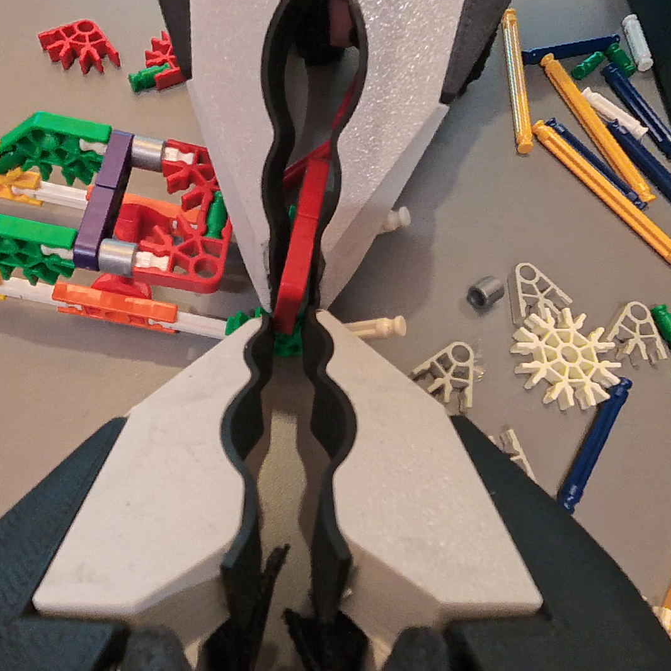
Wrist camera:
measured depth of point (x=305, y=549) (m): 0.146
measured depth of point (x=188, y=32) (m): 0.123
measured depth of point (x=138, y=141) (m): 0.147
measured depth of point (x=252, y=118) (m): 0.127
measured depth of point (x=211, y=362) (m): 0.107
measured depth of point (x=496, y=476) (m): 0.083
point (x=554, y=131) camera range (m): 0.233
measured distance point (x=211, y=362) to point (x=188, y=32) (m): 0.079
